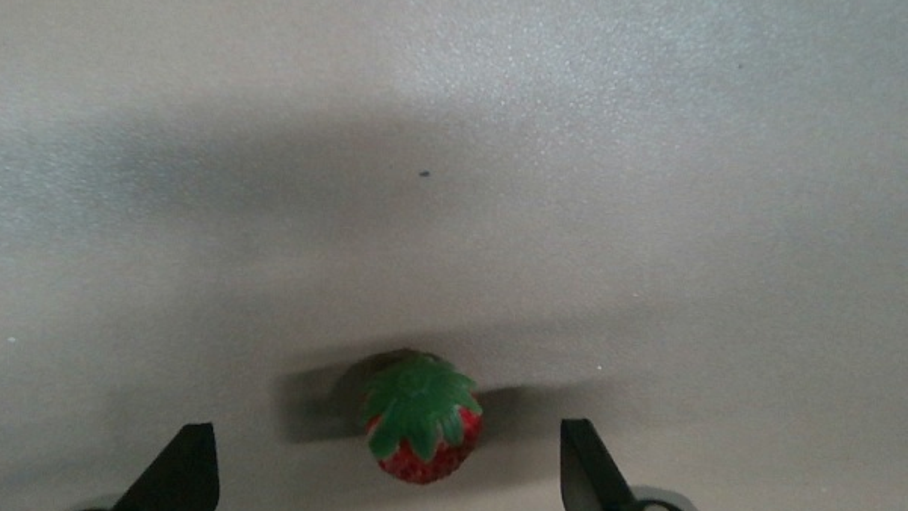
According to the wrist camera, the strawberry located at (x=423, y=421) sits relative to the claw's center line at 14 mm up.
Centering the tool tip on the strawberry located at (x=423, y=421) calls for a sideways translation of 10 mm right.
